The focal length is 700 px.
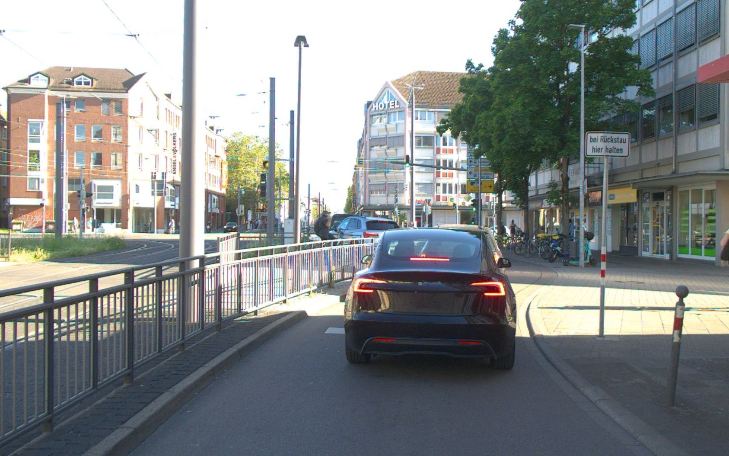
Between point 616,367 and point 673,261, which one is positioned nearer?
point 616,367

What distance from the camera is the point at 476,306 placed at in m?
6.84

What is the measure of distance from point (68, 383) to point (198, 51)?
235 inches

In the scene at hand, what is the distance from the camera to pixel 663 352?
26.9 feet

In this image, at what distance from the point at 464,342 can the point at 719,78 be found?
5418 millimetres

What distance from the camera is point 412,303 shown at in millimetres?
6852

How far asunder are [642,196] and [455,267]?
93.3ft

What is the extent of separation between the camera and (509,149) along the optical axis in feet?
99.7

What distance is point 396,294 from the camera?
6.89 metres

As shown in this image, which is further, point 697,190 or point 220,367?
point 697,190

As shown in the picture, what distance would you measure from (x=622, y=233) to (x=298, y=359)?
104 ft

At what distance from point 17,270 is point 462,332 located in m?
16.9

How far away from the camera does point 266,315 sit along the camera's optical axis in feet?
34.0

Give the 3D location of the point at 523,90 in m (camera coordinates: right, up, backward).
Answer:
(6.72, 5.52, -29.18)

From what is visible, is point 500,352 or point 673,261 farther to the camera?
point 673,261

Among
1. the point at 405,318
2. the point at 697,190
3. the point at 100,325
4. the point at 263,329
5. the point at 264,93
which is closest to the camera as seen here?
the point at 100,325

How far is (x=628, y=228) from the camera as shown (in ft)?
116

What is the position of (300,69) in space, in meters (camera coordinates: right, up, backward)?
(-1.17, 2.78, -12.91)

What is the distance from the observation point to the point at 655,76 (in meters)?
31.2

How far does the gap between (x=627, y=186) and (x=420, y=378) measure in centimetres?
2600

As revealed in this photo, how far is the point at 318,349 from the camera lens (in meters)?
8.46

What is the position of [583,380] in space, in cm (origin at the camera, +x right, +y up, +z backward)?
(217, -143, -685)

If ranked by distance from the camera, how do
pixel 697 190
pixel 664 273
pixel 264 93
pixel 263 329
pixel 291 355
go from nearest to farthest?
1. pixel 291 355
2. pixel 263 329
3. pixel 664 273
4. pixel 264 93
5. pixel 697 190
